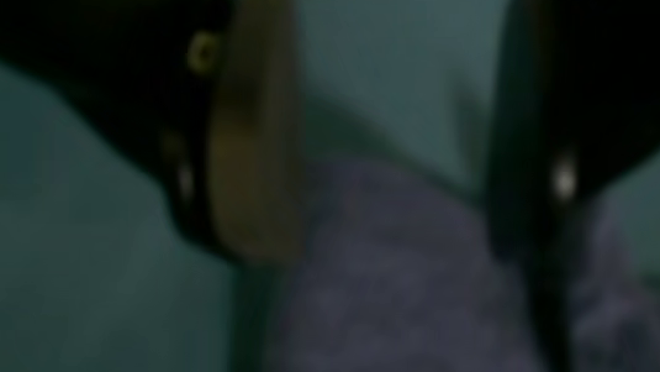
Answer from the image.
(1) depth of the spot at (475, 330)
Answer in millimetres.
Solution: ~157mm
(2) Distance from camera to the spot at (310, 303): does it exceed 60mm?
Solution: yep
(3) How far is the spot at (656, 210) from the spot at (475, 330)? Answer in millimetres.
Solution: ~108mm
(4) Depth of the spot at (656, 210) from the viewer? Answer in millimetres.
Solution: ~222mm
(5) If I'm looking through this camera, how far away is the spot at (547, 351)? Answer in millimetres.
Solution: ~162mm
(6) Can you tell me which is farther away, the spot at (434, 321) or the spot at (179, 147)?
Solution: the spot at (434, 321)
